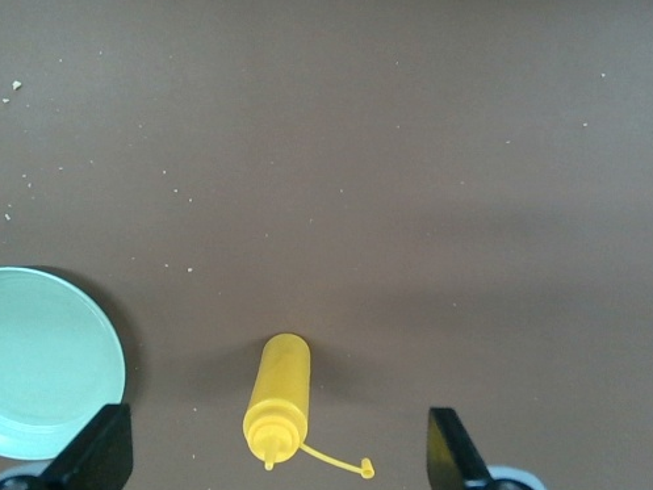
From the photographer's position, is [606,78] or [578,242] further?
[578,242]

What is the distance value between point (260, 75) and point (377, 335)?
0.27 m

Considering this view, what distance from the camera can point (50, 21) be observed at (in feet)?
1.44

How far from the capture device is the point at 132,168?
18.46 inches

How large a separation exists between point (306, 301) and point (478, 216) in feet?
0.60

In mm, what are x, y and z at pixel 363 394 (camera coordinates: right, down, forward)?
(37, 152, 521)

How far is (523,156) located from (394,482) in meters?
0.36

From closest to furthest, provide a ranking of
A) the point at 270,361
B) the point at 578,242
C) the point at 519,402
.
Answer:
the point at 270,361 → the point at 578,242 → the point at 519,402

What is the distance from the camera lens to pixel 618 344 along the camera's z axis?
515mm

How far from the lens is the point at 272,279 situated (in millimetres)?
493

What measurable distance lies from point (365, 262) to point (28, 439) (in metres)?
0.38

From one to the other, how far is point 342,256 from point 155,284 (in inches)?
7.22

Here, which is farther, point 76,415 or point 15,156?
point 76,415

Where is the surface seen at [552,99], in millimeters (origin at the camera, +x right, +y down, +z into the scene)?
(207, -133, 463)

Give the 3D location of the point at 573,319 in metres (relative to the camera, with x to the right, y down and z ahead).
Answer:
(0.246, 0.075, 0.509)

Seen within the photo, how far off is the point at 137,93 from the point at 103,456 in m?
0.39

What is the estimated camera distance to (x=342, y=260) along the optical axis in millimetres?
490

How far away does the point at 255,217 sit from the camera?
480 millimetres

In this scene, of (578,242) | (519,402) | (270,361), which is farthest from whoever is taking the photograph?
(519,402)

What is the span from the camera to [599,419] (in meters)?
0.53

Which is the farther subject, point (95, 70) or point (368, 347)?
point (368, 347)

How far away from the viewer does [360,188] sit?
47.5 centimetres

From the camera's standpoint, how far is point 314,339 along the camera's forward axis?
19.98 inches
